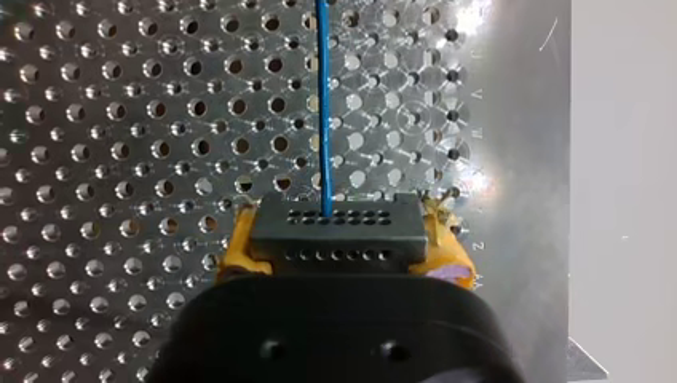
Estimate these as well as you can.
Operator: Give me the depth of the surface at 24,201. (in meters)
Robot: 0.245 meters
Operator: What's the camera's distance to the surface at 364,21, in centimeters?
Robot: 24.1 centimeters
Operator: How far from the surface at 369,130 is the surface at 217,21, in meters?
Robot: 0.093 meters
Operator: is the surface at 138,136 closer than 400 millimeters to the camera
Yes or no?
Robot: yes
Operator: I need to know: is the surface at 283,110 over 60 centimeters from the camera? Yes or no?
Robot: no
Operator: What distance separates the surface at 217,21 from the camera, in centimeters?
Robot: 23.8 centimeters
